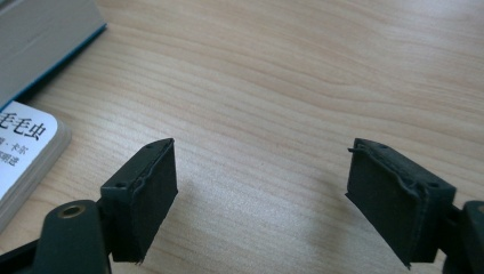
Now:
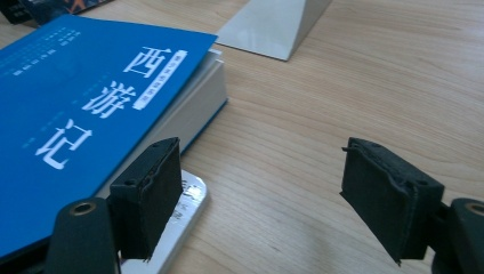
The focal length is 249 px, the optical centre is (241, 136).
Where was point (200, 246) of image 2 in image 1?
[51, 195]
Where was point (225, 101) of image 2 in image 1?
[102, 26]
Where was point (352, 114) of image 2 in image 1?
[252, 39]
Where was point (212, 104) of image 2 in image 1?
[76, 26]
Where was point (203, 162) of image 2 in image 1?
[67, 99]
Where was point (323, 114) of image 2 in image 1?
[220, 40]
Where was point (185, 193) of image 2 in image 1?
[27, 134]
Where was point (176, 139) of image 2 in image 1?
on the gripper
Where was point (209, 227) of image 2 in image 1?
[66, 173]
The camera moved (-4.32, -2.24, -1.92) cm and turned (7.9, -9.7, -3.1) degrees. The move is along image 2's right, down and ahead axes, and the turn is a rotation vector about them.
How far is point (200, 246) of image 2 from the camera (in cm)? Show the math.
Match in image 1: (51, 195)
Lens distortion: small
With the camera's turn undone = (51, 195) rotated by (-7.9, 9.7, 3.1) degrees = (102, 216)
Disparity in x = 102 - 200 = -98 px
Pixels from centre = 102 - 241 = -139 px
Depth = (focal length * move right - pixels from centre * move ahead) / disparity = (249 * (-4.32) - (-139) * (-1.92)) / (-98) = (-1075.68 - 266.88) / (-98) = -1342.56 / (-98) = 13.7 cm
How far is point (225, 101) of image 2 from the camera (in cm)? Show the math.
Match in image 1: (102, 26)
Lens distortion: small
With the camera's turn undone = (102, 26) rotated by (-7.9, 9.7, 3.1) degrees = (162, 66)
Disparity in x = 162 - 225 = -63 px
Pixels from centre = 162 - 241 = -79 px
Depth = (focal length * move right - pixels from centre * move ahead) / disparity = (249 * (-4.32) - (-79) * (-1.92)) / (-63) = (-1075.68 - 151.68) / (-63) = -1227.36 / (-63) = 19.5 cm
